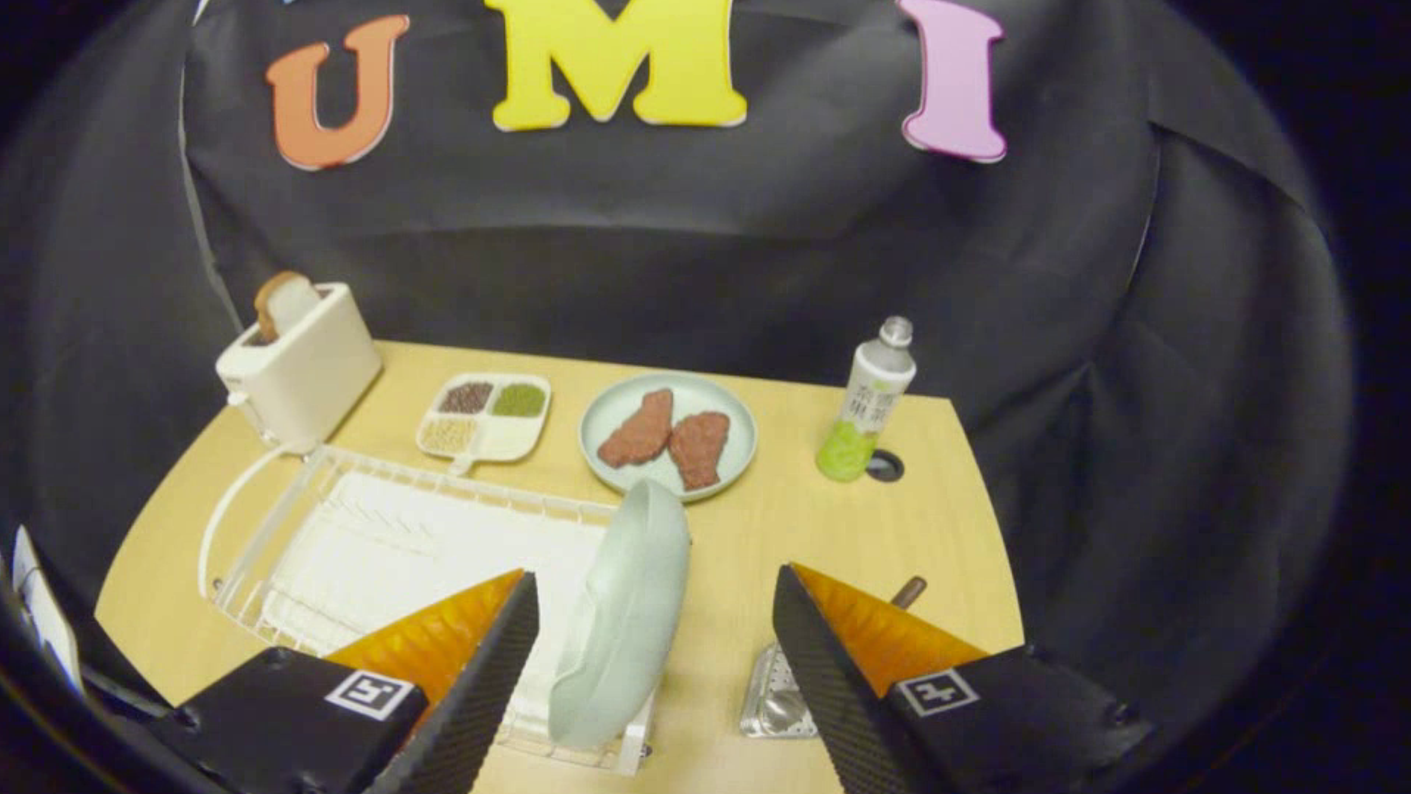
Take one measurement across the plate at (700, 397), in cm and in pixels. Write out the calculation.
True size ≈ 21.0 cm
Edges: (580, 421), (755, 448)
Size in the image = √((755 - 580)² + (448 - 421)²) = 177 px
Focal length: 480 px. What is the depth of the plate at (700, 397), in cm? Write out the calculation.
Depth = focal length × true size / size in the image = 480 × 21.0 / 177 = 56.9 cm
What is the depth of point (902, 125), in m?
0.483
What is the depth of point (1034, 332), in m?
0.634
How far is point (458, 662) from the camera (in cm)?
8.5
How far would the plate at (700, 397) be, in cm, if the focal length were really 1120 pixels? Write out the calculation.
Depth = focal length × true size / size in the image = 1120 × 21.0 / 177 = 132.9 cm
